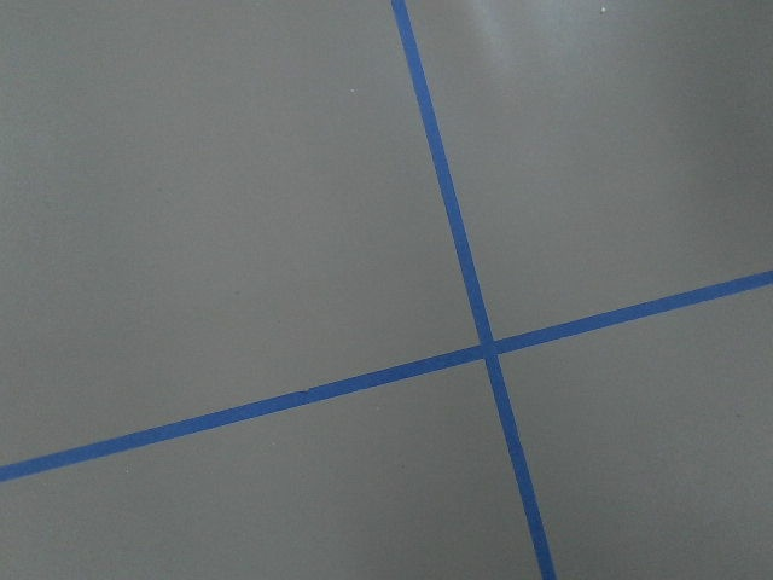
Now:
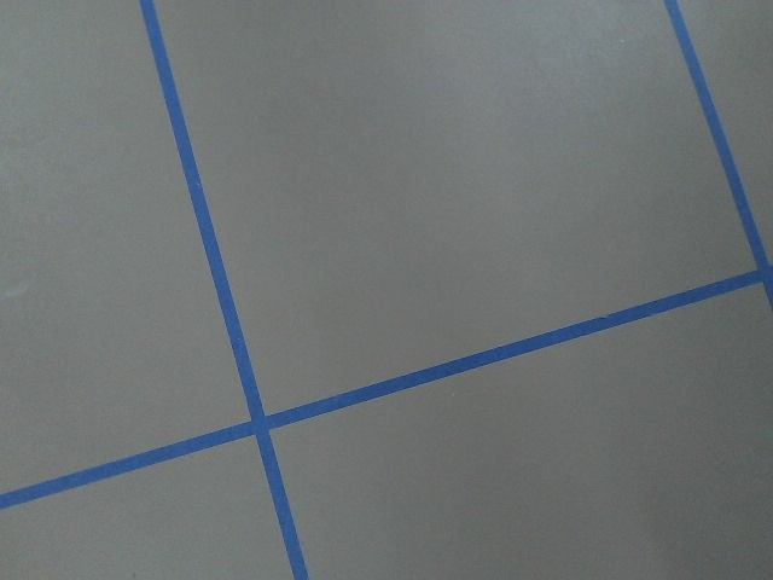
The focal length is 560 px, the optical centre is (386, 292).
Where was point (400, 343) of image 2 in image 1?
[77, 412]
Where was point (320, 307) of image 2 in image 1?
out of view
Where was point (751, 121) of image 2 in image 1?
[490, 182]
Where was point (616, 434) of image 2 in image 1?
[309, 519]
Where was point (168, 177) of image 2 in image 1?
out of view
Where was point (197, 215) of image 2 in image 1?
out of view
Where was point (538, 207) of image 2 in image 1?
[243, 268]
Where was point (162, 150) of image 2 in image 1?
out of view
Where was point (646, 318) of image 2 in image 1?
[353, 393]
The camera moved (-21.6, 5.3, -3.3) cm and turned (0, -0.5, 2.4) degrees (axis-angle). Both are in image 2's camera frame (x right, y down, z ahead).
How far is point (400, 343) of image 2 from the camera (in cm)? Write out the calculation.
Match in image 1: (77, 412)
Lens distortion: small
With the camera's turn undone = (77, 412) rotated by (0, 0.5, -2.4) degrees = (89, 424)
Shift in x = 89 − 400 = -311 px
Pixels from centre = 89 − 386 = -297 px
Depth = (focal length × move right − pixels from centre × move ahead) / shift = (560 × (-21.6) − (-297) × (-3.3)) / (-311) = (-12096 − 980.1) / (-311) = -13076.1 / (-311) = 42.0 cm
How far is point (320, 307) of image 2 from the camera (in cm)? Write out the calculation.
Match in image 1: out of view, so can't triangulate
Depth ≈ 42.0 cm
